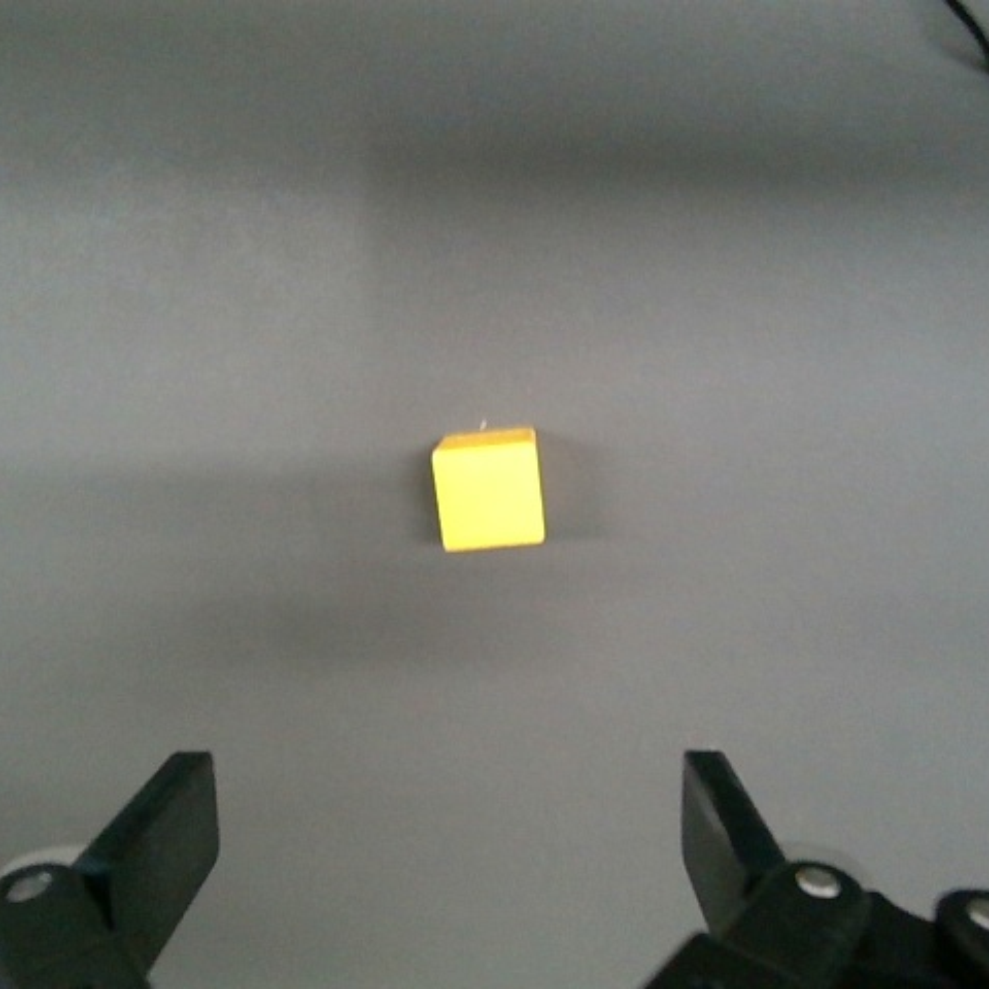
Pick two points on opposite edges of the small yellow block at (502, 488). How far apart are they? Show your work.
Real span: about 4.9 cm
Opposite edges: (438, 495), (538, 485)
Span in pixels = sqrt((538 - 438)^2 + (495 - 485)^2) = 100 px
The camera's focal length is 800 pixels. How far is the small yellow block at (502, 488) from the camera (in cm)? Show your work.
Depth = focal length * real span / span in pixels = 800 * 4.9 / 100 = 39.2 cm
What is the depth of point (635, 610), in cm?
45.1
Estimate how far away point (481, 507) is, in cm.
39.0
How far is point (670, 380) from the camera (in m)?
0.42
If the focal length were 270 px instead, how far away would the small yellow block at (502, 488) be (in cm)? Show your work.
Depth = focal length * real span / span in pixels = 270 * 4.9 / 100 = 13.2 cm
